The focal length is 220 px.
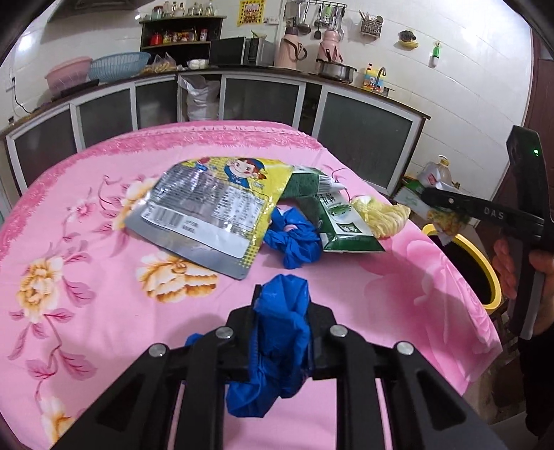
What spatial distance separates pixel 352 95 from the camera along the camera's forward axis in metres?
1.053

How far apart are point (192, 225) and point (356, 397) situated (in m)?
0.221

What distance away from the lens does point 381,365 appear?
60 mm

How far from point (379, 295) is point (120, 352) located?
25.4 centimetres

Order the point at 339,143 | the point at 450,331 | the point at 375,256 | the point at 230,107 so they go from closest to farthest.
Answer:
1. the point at 450,331
2. the point at 375,256
3. the point at 339,143
4. the point at 230,107

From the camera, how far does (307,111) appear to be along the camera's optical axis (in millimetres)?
1249

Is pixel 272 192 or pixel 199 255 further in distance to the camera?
pixel 272 192

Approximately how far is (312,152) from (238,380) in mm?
523

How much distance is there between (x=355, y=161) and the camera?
1295mm

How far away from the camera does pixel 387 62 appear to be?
1207 millimetres

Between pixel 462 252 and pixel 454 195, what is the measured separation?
0.426 m

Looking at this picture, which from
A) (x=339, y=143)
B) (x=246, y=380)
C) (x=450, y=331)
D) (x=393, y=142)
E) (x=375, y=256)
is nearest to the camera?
(x=246, y=380)

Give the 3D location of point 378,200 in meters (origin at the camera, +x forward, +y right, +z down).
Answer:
(0.348, 0.175, -0.044)

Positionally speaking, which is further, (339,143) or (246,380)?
(339,143)

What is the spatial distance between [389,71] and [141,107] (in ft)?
6.244

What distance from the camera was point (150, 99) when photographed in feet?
4.089

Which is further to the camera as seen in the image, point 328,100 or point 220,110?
point 220,110

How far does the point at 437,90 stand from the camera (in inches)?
45.34

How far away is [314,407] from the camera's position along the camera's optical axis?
113mm

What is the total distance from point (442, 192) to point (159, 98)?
1850 mm

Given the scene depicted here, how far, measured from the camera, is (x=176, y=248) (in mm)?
214

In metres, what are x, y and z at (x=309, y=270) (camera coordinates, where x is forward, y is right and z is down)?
(0.226, 0.035, 0.048)

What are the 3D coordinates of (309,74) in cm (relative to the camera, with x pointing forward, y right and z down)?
(116.7, 20.6, -98.2)
